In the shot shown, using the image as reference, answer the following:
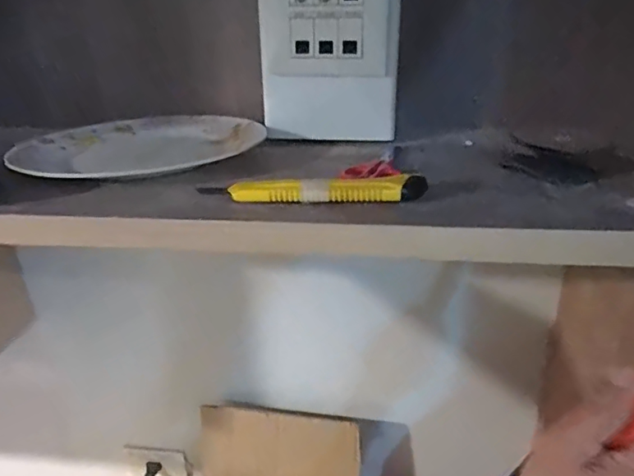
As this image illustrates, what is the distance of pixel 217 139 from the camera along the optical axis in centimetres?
56.9

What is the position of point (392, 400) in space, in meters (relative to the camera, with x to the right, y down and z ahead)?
(0.120, 0.260, 0.812)

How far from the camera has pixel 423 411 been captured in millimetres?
809

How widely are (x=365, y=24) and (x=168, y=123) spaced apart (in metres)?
0.263

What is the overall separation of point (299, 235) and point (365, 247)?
0.044 meters

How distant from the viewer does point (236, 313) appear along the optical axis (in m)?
0.781

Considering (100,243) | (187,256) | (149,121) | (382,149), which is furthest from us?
(187,256)

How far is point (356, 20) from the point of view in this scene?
0.474 meters

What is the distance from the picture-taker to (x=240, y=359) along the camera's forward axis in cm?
83.2

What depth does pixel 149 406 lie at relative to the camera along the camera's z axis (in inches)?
41.10

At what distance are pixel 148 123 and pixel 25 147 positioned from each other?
0.468 feet

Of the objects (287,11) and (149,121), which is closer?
(287,11)

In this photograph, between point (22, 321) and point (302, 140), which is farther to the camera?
point (22, 321)

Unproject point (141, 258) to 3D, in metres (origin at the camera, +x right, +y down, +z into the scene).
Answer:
(-0.243, 0.029, 0.704)

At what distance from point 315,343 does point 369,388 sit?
0.375ft

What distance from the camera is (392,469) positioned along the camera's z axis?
883mm

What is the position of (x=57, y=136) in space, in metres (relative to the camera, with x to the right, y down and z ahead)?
(-0.277, -0.108, 0.541)

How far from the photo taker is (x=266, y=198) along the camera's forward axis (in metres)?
0.371

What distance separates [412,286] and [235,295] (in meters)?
0.261

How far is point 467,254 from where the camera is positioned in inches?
12.77

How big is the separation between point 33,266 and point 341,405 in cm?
52.0

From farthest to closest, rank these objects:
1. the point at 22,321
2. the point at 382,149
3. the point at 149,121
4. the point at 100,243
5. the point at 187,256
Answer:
the point at 22,321
the point at 187,256
the point at 149,121
the point at 382,149
the point at 100,243

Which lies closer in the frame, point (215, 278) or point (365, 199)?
point (365, 199)
